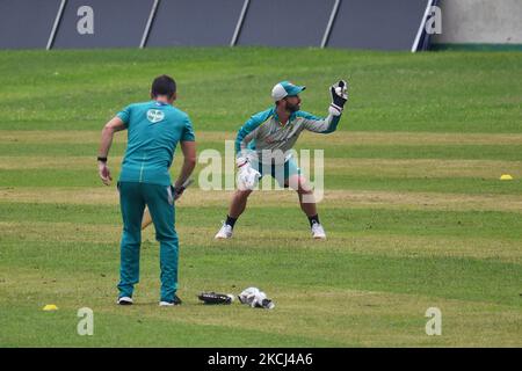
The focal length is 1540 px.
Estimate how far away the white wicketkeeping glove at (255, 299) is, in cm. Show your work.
Edges: (239, 293), (274, 306)
Physical size: about 33.0 cm
Size in the image = sqrt((274 - 239)^2 + (306 - 293)^2) = 37 px
Distance from the camera = focal length * physical size / size in the image = 1540 * 33.0 / 37 = 1373.5 cm
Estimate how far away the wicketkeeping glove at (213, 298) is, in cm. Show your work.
Edges: (197, 298), (234, 298)
Physical size: about 32.3 cm
Size in the image = 234 - 197 = 37 px
Distance from the camera = focal length * physical size / size in the image = 1540 * 32.3 / 37 = 1344.4 cm
